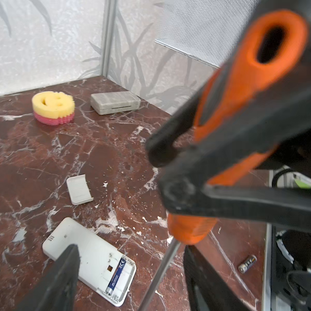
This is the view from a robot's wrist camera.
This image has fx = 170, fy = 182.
Farther one, the small white cover at (x=79, y=190) or the white remote control at (x=91, y=258)?
the small white cover
Does the small white cover at (x=79, y=190) measure less than 2 centimetres from side to side? (yes/no)
no
Looking at this photo, what's the depth of the batteries at (x=116, y=277)? Use cm.
23.5 centimetres
